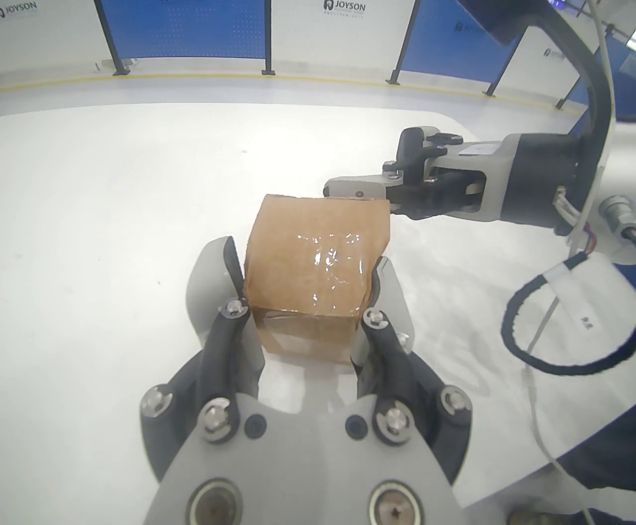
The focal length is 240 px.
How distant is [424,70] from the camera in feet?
8.789

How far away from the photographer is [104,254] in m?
0.218

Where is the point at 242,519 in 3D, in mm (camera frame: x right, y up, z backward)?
(-13, -50, -42)

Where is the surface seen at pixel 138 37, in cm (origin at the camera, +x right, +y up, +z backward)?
(-165.8, 218.7, -208.9)

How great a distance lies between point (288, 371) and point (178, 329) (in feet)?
0.305

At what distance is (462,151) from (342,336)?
143 millimetres

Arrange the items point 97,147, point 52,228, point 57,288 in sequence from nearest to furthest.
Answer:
point 57,288
point 52,228
point 97,147

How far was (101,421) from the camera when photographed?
5.61 inches

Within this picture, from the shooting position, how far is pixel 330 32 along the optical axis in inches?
90.63

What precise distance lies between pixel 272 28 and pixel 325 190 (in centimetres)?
305.2

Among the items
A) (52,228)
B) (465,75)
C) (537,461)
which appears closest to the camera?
(537,461)

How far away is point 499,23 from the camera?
0.097 m

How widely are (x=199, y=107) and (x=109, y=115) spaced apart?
0.496 ft

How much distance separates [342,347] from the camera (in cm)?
13.1

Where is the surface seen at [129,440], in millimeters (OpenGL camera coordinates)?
(-112, -111, -139)

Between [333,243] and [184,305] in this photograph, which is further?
[184,305]

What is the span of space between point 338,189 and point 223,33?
3.088 metres

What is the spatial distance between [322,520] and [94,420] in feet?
0.593

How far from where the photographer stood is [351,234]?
0.414 feet

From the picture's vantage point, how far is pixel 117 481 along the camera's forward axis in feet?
0.411

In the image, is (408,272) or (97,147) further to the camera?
(97,147)

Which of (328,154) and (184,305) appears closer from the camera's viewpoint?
(184,305)

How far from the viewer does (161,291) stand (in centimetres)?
20.2
